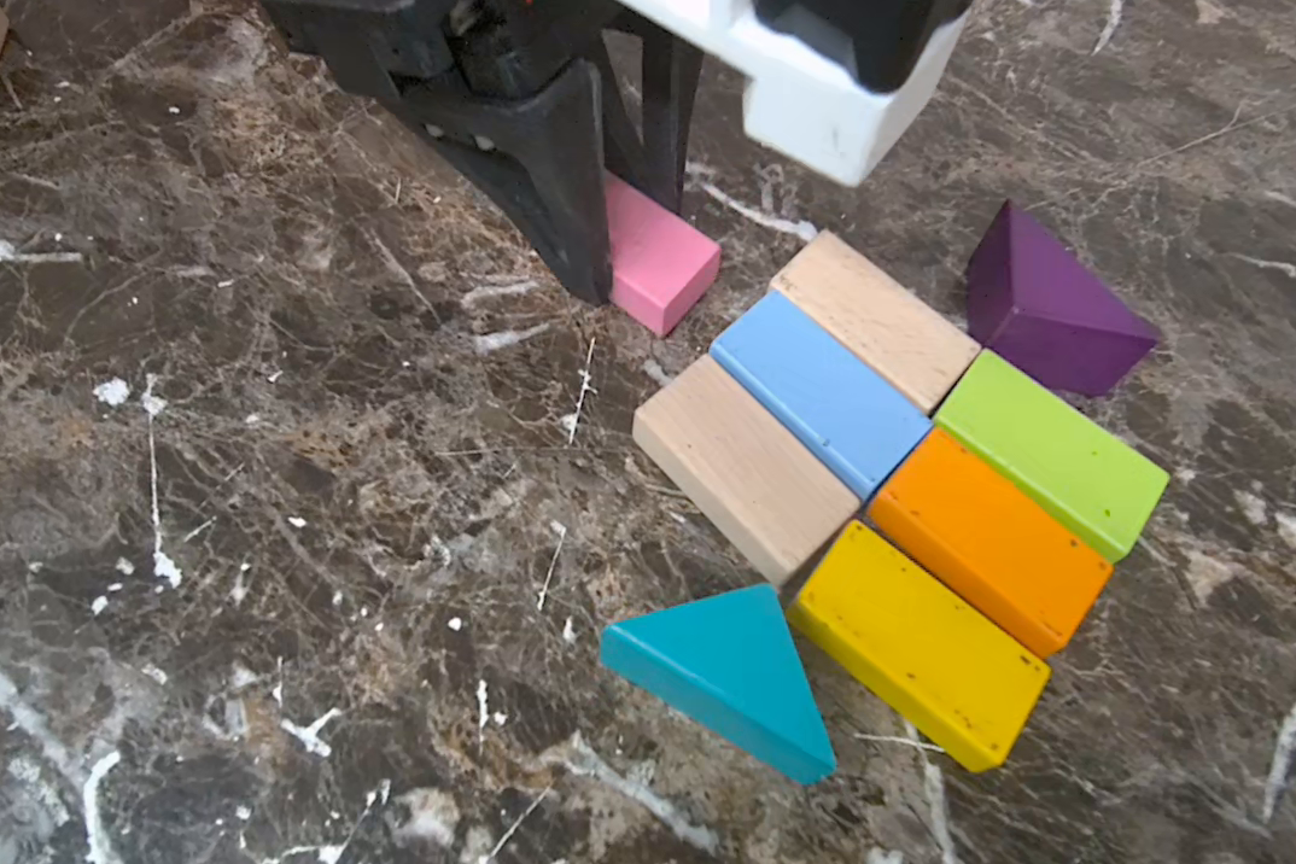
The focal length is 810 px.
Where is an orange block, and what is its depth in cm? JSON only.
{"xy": [953, 512], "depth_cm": 21.8}
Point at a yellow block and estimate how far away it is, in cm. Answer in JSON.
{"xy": [921, 647], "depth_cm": 20.3}
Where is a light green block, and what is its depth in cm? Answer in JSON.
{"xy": [1074, 466], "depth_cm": 22.5}
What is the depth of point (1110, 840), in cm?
20.0
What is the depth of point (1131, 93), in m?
0.31
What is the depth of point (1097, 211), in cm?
28.6
